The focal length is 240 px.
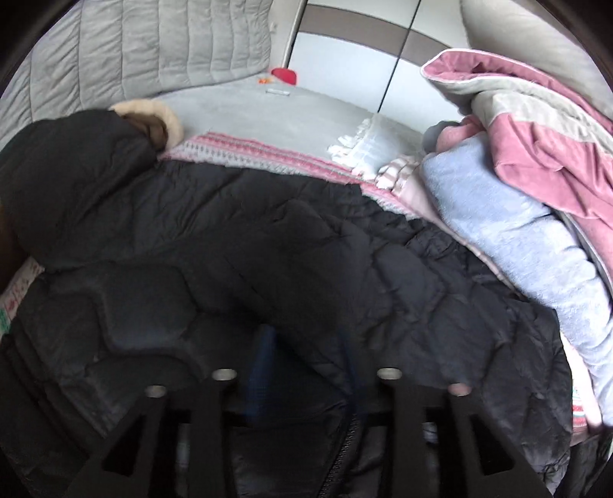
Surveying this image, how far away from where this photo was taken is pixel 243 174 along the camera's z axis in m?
0.267

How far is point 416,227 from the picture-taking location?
0.896 feet

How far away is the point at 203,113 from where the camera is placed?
47.5 centimetres

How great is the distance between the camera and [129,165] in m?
0.207

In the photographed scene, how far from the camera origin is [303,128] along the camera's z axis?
0.489m

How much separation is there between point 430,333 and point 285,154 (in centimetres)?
33.8

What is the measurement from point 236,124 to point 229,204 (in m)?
0.332

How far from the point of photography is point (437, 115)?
132.5cm

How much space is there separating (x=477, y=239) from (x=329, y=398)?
25.2 cm

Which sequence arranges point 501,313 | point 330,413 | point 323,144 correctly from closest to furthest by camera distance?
point 330,413 → point 501,313 → point 323,144

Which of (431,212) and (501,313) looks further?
(431,212)

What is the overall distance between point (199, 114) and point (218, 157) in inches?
11.26

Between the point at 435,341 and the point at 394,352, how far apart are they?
0.041 metres

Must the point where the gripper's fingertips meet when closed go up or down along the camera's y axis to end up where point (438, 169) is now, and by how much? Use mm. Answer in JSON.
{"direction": "up", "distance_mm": 146}

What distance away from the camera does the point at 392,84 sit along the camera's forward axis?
1.301 meters

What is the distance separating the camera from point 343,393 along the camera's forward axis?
137 mm

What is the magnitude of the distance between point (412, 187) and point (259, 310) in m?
0.255

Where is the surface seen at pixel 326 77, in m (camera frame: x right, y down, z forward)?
(0.155, -1.420, 1.399)

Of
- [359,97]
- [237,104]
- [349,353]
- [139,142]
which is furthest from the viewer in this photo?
[359,97]

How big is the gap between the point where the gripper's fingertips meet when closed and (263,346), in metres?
0.037

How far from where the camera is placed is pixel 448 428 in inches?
1.95

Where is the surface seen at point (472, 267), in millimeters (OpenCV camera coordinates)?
(200, 3, 236)

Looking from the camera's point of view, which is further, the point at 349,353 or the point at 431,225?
the point at 431,225

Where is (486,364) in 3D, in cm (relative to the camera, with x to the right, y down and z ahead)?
(15.7, 8.7, 15.0)

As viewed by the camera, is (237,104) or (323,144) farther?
(237,104)

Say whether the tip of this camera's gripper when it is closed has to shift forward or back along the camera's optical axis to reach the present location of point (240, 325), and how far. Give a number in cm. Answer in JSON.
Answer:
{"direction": "forward", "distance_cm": 2.4}

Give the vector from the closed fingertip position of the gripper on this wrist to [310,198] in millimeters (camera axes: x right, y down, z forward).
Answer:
(4, -113, 138)
